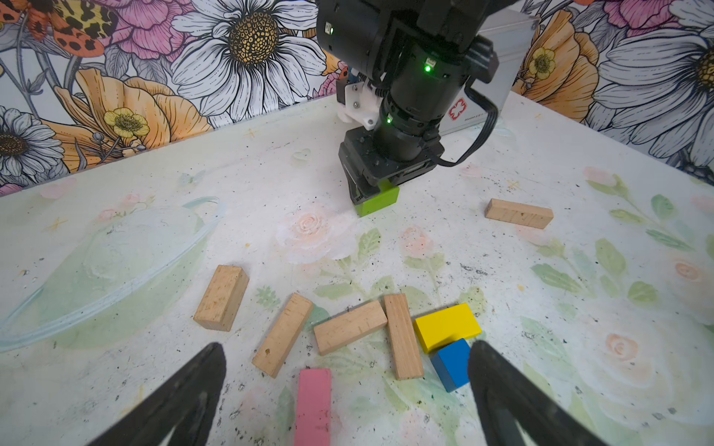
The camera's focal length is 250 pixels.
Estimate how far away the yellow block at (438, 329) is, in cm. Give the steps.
Real size ≈ 6.4 cm
Endpoints: (417, 337), (474, 317)
Size in the image = √((474 − 417)² + (337 − 317)²) = 60 px
Distance from the camera = focal length × real size ÷ size in the image = 250 × 6.4 ÷ 60 = 26.7 cm
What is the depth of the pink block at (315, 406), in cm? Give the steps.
Real size ≈ 2.9 cm
Endpoints: (297, 406), (330, 407)
Size in the image = √((330 − 297)² + (407 − 406)²) = 33 px
Distance from the camera = focal length × real size ÷ size in the image = 250 × 2.9 ÷ 33 = 22.0 cm
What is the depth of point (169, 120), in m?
0.513
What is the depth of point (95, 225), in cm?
37.6
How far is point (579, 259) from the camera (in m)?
0.314
